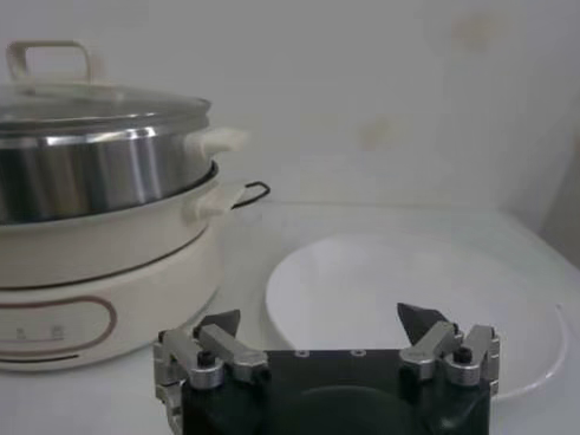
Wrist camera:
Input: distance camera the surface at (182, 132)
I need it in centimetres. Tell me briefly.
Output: The estimated depth of the surface at (182, 132) from the camera is 35.5 cm.
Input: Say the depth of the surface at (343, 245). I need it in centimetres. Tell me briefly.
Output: Seen from the camera, the surface at (343, 245) lies at a depth of 55.1 cm.
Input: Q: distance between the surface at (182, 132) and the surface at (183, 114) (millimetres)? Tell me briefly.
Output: The Euclidean distance from the surface at (182, 132) to the surface at (183, 114) measures 17 mm.
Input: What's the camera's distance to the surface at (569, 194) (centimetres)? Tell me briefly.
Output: The surface at (569, 194) is at a depth of 74.2 cm.
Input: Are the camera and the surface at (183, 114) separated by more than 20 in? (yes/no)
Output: no
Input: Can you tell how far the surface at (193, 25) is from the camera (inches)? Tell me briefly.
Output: The range from the camera to the surface at (193, 25) is 27.5 in.
